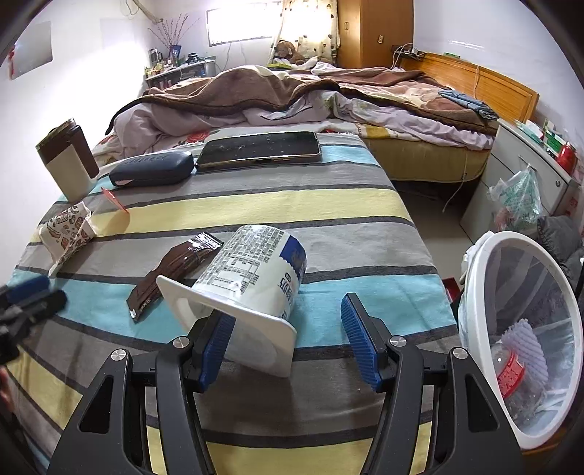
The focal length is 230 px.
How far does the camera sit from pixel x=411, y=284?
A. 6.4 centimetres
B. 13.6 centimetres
B. 13.6 centimetres
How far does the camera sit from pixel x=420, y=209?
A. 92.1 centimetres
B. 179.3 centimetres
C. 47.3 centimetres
A. 92.1 centimetres
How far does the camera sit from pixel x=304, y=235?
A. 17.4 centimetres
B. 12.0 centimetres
A. 17.4 centimetres
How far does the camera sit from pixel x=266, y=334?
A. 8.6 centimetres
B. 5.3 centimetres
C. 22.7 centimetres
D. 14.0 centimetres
A. 8.6 centimetres
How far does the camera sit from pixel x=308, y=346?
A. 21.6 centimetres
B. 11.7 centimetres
B. 11.7 centimetres
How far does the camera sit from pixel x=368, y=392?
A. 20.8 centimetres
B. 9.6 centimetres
B. 9.6 centimetres
